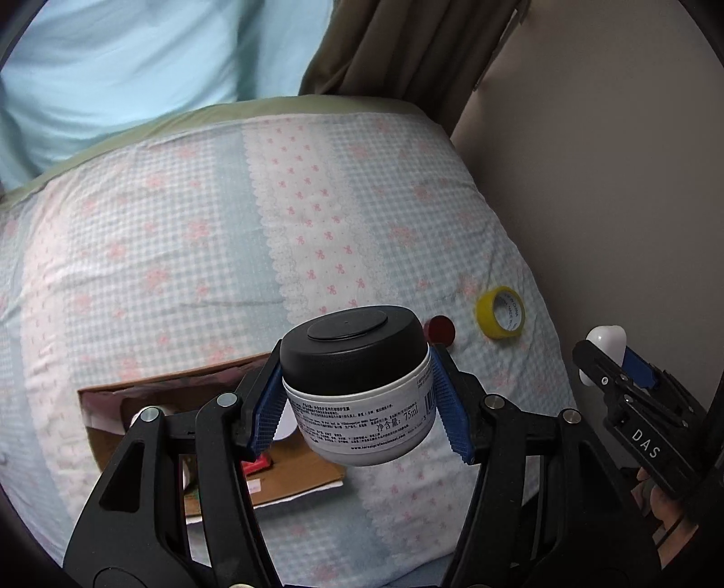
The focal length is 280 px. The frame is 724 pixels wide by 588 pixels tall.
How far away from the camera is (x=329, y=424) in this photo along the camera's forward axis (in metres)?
0.077

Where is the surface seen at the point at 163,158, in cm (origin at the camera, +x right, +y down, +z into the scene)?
(-41.1, -24.5, 42.6)

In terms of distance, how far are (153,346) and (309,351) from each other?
391mm

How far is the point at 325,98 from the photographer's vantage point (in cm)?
60.5

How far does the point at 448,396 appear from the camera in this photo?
0.082m

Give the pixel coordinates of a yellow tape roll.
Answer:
(500,312)

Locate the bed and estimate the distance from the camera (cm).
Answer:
[159,253], 36.9 cm

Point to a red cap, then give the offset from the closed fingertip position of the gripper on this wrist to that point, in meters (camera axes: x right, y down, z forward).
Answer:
(441,329), offset (0.123, 0.047, 0.288)

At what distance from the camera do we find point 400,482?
1.120 ft

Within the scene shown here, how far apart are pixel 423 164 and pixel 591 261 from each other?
0.485 meters

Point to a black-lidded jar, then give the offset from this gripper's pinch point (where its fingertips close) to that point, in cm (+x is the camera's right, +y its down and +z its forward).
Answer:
[355, 385], offset (-0.2, -0.4, -5.5)

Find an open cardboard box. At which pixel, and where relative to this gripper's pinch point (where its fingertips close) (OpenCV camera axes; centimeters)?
[290, 480], offset (-8.6, 20.6, 12.7)

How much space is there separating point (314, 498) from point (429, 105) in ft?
3.359

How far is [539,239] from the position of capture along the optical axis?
658 millimetres

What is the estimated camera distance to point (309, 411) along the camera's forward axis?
0.079 m

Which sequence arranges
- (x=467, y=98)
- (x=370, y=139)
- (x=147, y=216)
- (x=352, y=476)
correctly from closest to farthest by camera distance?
(x=352, y=476)
(x=147, y=216)
(x=370, y=139)
(x=467, y=98)

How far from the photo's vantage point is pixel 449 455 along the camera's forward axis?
0.373 meters

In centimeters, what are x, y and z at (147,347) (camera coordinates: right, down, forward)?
(-32.4, 10.5, 31.7)

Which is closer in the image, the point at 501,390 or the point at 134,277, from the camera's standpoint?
the point at 134,277

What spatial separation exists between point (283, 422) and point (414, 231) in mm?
390

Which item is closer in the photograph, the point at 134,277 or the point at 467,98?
the point at 134,277

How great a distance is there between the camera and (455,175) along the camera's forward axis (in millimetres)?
612
